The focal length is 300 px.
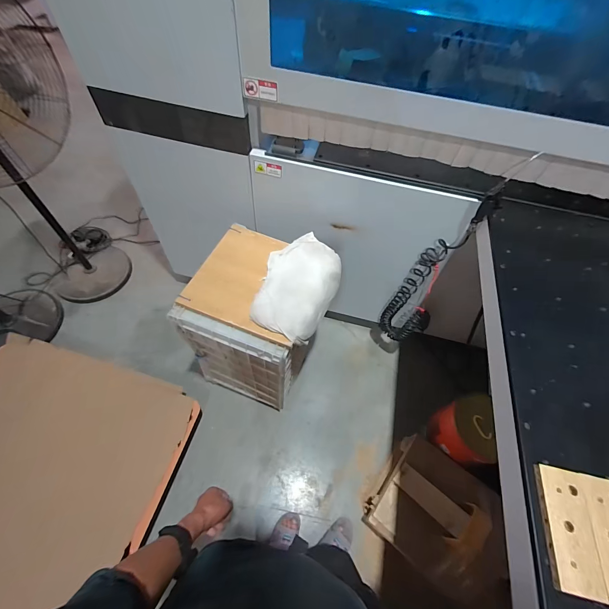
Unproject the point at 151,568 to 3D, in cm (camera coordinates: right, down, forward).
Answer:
(-21.0, 36.1, 41.5)

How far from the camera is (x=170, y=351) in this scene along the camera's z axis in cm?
140.6

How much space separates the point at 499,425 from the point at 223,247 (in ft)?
3.050

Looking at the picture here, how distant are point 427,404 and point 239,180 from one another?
149.3 centimetres

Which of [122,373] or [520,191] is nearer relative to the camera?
[520,191]

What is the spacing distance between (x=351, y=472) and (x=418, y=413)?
54.9 centimetres

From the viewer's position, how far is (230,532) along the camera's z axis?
109.2 cm

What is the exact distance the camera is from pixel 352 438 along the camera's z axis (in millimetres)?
1364

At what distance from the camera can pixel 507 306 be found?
0.708 metres

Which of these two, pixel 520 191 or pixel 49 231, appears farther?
pixel 49 231

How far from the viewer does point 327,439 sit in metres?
1.358

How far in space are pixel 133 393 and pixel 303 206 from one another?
3.762 ft

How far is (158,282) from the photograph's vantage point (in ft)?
5.891

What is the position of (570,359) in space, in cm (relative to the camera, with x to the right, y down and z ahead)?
(56.4, 11.6, 64.2)

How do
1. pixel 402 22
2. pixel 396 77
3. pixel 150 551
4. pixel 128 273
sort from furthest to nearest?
1. pixel 128 273
2. pixel 402 22
3. pixel 396 77
4. pixel 150 551

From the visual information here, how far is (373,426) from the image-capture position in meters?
1.378

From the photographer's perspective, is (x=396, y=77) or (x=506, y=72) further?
(x=396, y=77)

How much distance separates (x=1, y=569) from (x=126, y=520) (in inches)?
19.75

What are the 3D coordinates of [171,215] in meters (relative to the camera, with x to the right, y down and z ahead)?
(-0.600, -0.400, 1.372)

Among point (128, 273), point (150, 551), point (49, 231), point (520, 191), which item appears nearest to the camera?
point (150, 551)

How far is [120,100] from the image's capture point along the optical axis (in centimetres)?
99.4

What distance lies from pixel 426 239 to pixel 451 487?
0.927 meters

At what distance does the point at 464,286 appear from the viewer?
57.11 inches
